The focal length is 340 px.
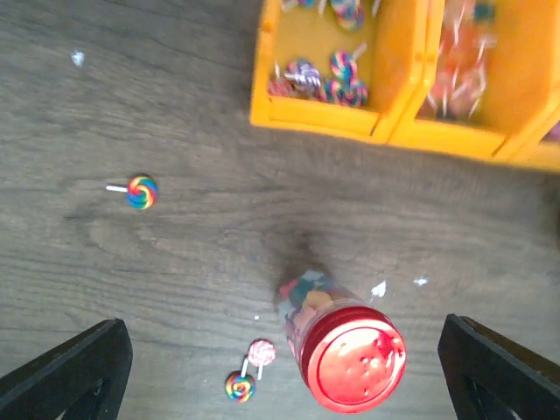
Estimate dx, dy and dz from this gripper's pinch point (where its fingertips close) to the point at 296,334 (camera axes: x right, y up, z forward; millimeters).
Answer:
(8, -49, 140)

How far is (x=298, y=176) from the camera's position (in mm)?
322

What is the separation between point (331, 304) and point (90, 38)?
294mm

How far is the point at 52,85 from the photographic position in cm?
28.5

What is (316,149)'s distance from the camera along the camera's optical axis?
324 millimetres

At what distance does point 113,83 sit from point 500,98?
35.4cm

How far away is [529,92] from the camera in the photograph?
11.39 inches

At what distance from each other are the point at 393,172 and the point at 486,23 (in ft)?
0.578

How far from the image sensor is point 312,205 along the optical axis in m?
0.325

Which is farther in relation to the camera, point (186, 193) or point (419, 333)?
point (419, 333)

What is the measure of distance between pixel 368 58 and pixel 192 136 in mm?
180

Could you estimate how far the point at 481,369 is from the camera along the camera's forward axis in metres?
0.076

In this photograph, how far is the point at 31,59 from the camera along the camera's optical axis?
0.926ft

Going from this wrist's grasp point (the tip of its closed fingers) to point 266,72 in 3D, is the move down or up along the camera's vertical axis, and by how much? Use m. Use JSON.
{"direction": "up", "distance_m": 0.137}

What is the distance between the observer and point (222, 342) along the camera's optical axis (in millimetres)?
314

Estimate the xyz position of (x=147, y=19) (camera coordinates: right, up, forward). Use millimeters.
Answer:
(-119, 169, 296)

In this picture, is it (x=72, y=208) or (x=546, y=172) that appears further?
(x=546, y=172)

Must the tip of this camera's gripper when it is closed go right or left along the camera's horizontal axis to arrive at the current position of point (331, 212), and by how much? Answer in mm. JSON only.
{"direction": "right", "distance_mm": 45}

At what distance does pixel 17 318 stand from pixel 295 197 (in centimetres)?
26.0

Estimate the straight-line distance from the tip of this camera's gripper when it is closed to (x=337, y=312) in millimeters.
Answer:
116

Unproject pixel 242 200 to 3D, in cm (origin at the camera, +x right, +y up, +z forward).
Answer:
(-3.7, 1.1, 31.4)

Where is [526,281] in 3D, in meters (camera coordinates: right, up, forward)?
(0.261, -0.074, 0.365)

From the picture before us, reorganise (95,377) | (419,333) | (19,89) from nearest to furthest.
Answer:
(95,377) → (19,89) → (419,333)

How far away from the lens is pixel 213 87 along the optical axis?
1.007ft

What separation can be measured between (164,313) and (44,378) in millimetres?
257

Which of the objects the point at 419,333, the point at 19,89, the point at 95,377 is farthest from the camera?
the point at 419,333
